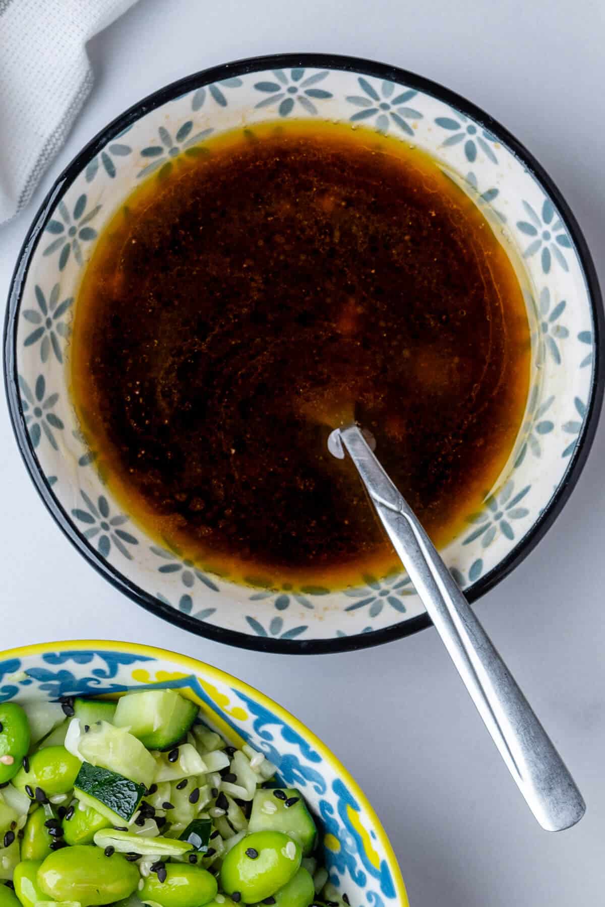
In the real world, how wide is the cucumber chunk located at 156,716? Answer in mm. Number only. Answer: 20
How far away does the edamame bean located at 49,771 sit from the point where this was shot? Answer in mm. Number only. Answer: 319
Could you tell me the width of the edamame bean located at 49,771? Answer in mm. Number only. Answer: 12
